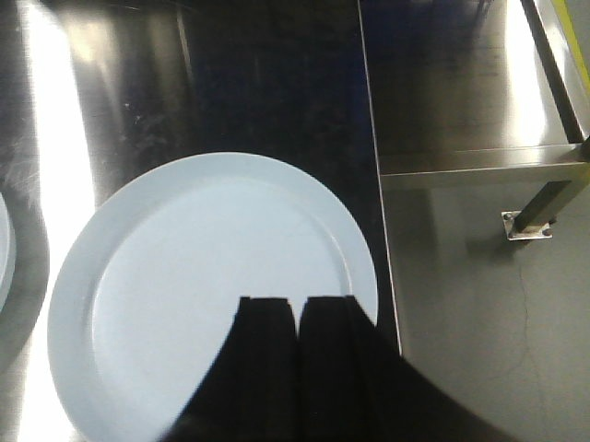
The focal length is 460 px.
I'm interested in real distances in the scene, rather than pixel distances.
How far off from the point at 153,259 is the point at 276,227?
0.08 metres

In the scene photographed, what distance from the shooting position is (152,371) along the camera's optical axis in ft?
0.84

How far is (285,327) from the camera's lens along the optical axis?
0.10 meters

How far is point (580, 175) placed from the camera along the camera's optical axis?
2.557ft

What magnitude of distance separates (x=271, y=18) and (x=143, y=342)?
27.4 cm

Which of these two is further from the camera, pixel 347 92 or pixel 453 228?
pixel 453 228

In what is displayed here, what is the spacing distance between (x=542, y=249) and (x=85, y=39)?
1033 millimetres

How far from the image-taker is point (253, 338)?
0.298ft

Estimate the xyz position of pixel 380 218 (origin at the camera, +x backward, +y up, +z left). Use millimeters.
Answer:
(-291, -9, -55)

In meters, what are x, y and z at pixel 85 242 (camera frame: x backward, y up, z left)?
(-0.278, -0.023, 0.127)

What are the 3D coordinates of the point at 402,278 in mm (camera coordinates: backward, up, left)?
(-1072, -174, -253)

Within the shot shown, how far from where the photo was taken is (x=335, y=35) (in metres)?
0.37

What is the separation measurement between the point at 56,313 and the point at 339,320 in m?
0.22

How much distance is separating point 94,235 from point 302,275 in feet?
0.43

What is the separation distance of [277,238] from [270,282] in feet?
0.09

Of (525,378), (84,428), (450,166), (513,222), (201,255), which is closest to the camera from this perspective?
(84,428)

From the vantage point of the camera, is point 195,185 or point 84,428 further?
point 195,185

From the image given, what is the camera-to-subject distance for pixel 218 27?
0.39 metres

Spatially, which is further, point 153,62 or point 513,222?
point 513,222

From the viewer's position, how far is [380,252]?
0.915 feet

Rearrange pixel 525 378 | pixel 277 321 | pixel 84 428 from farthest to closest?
pixel 525 378 → pixel 84 428 → pixel 277 321

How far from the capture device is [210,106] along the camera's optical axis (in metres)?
0.35

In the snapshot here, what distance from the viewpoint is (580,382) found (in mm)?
929
